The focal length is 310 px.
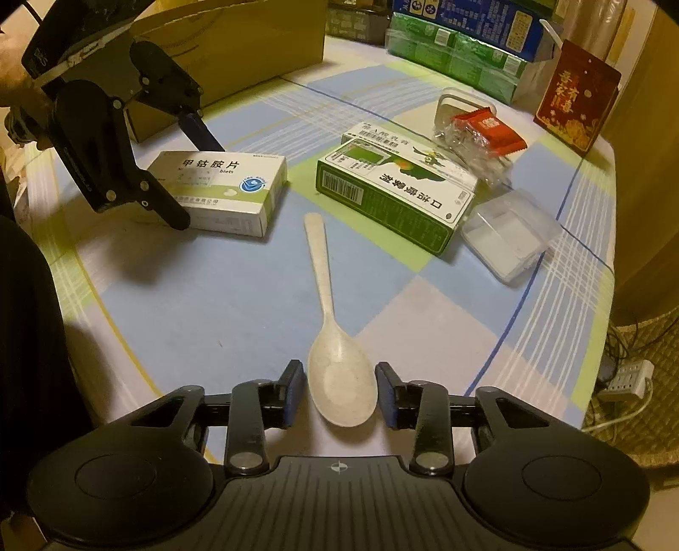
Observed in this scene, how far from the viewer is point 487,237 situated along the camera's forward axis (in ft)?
0.806

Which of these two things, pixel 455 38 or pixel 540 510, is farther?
pixel 455 38

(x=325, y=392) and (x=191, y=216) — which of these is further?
(x=191, y=216)

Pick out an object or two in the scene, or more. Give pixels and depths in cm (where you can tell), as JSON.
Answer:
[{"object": "green box", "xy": [395, 191], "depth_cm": 21.9}, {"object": "spoon", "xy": [329, 326]}, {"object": "bench", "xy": [446, 339], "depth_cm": 19.6}]

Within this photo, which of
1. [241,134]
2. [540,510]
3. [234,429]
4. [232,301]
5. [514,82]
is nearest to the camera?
[540,510]

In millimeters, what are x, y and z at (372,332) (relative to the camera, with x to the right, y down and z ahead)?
(21, 23, 195)

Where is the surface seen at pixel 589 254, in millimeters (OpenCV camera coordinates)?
(262, -44, 257)

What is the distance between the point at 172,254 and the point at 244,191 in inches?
2.80

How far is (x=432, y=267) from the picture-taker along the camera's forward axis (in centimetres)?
22.5

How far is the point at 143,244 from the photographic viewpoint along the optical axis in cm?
21.7

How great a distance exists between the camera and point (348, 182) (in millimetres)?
232

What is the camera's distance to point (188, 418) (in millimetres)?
70

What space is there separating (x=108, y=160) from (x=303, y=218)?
149 mm

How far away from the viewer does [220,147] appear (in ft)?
0.812

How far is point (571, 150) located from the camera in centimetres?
37.4

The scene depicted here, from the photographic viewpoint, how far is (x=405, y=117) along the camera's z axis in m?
0.346

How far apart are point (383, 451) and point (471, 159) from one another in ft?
0.796

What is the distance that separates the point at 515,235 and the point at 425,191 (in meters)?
0.101
